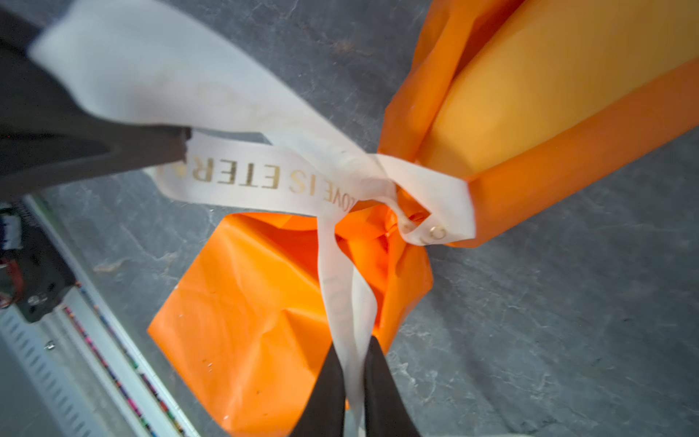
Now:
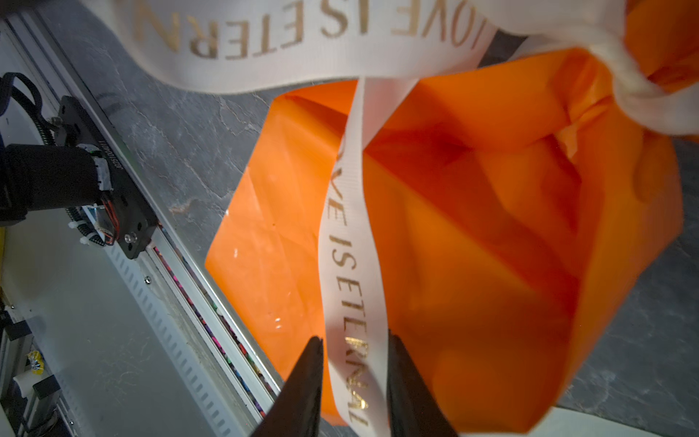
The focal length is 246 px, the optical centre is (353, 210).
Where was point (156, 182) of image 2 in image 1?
[82, 242]
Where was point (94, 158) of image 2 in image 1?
[4, 216]
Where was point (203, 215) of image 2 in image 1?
[135, 274]
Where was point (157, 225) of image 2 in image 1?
[74, 284]
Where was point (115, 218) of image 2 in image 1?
[18, 278]
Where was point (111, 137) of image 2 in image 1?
[29, 196]
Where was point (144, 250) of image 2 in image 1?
[51, 312]
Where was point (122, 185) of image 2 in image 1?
[35, 243]
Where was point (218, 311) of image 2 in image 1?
[139, 370]
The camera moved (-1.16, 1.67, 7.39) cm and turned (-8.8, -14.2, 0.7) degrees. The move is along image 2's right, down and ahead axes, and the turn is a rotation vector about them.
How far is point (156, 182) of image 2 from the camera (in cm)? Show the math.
In image 1: (82, 242)
Lens distortion: small
Without the rotation = (82, 242) rotated by (8.8, 14.2, -0.7) degrees = (191, 204)
Shift in x = 191 − 156 = 35 px
Pixels from centre = 191 − 353 = -162 px
Depth = (focal length × move right − pixels from centre × move ahead) / shift = (246 × (-1.16) − (-162) × 7.39) / 35 = (-285.36 − (-1197.18)) / 35 = 911.82 / 35 = 26.1 cm
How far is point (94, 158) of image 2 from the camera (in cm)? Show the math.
In image 1: (4, 216)
Lens distortion: small
Without the rotation = (4, 216) rotated by (8.8, 14.2, -0.7) degrees = (140, 184)
Shift in x = 140 − 94 = 46 px
Pixels from centre = 140 − 353 = -213 px
Depth = (focal length × move right − pixels from centre × move ahead) / shift = (246 × (-1.16) − (-213) × 7.39) / 46 = (-285.36 − (-1574.07)) / 46 = 1288.71 / 46 = 28.0 cm
